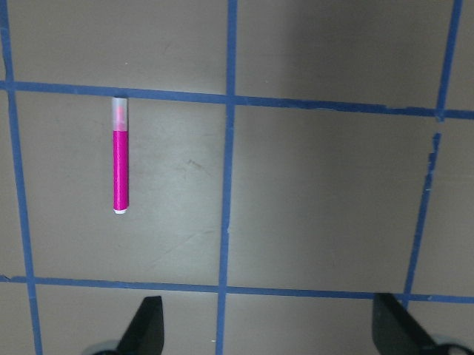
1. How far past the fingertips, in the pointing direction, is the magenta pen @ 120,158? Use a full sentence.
The approach-axis offset between the TCP and the magenta pen @ 120,158 is 24.2 centimetres.
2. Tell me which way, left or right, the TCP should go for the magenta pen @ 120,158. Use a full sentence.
To center on the magenta pen @ 120,158, the arm must translate left.
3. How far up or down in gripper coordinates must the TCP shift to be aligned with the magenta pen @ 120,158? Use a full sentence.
The TCP, moving up or down in the gripper's frame to center on the magenta pen @ 120,158, needs to go 5.4 centimetres up.
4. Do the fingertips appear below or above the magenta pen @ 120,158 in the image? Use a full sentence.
The fingertips appear below the magenta pen @ 120,158 in the image.
